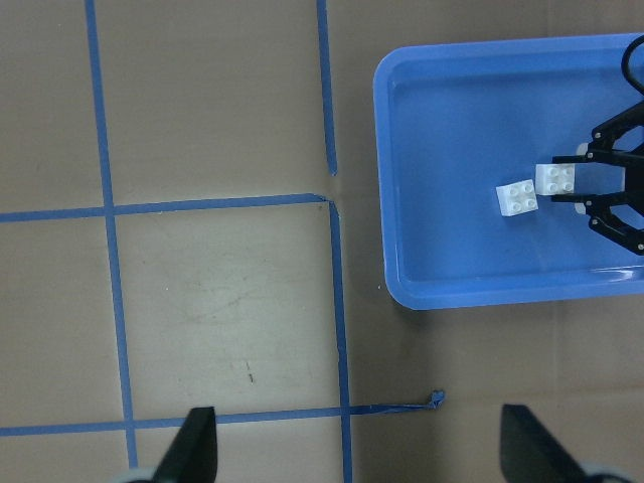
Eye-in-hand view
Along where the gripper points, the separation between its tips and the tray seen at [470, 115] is 36 cm.
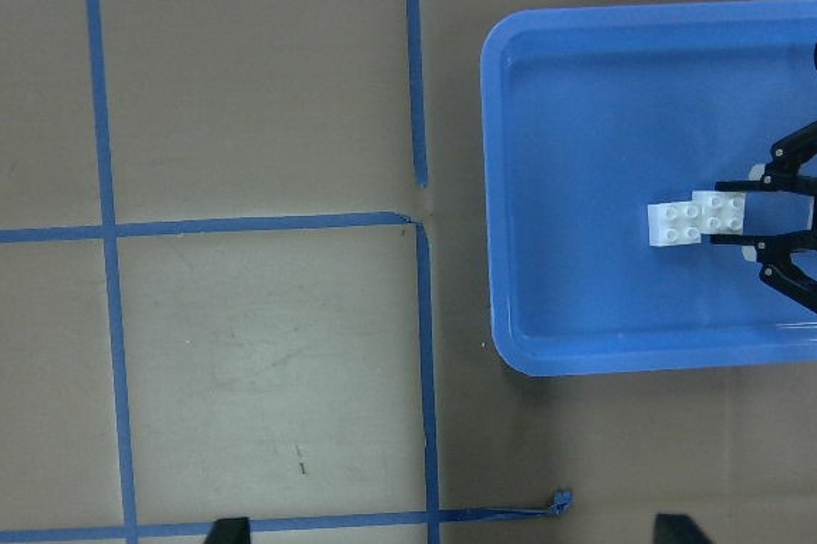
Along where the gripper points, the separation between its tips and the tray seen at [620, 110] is 36 cm.
